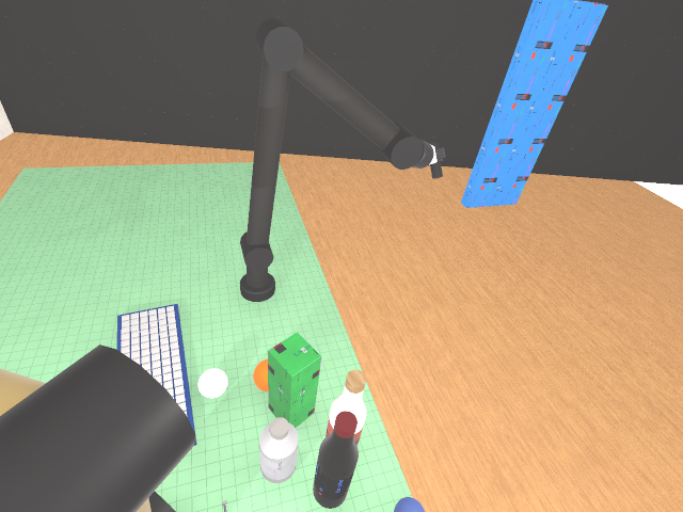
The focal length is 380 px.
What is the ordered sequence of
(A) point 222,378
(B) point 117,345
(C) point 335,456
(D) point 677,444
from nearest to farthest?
(C) point 335,456
(A) point 222,378
(B) point 117,345
(D) point 677,444

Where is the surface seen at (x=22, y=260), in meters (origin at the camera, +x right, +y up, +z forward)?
(-0.837, -0.013, 0.997)

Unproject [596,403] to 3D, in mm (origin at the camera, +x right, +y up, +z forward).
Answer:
(1303, -757, 1941)

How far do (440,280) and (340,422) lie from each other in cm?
216.5

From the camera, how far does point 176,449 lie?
10.59 inches

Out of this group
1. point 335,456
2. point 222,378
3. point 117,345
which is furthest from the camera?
point 117,345

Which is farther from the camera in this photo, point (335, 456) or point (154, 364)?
point (154, 364)

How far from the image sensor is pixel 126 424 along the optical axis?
0.792 feet

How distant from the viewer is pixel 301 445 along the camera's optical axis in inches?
27.90

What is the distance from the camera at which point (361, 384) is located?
1.838 ft

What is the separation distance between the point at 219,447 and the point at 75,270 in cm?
64.2

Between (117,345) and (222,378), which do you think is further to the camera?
(117,345)

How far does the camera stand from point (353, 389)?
0.561 m

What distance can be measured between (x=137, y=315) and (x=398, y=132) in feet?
2.330

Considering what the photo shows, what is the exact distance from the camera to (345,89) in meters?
0.686

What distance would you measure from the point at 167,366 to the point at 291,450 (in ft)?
1.132

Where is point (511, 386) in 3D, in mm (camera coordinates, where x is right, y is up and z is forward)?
(881, -677, 1963)

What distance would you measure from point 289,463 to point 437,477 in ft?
3.972

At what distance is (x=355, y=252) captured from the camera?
270.2 centimetres

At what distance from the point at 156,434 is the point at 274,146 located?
59.8cm

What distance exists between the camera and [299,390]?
655 mm

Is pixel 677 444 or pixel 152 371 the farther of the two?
pixel 677 444

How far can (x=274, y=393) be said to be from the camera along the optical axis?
0.696 meters
